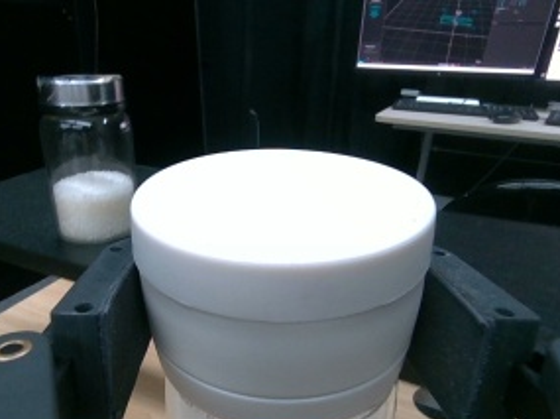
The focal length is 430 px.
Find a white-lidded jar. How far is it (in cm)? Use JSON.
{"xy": [283, 233], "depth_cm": 6.9}
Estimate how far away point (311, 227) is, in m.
0.07
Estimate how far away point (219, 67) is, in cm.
156.4
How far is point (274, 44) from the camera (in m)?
1.87
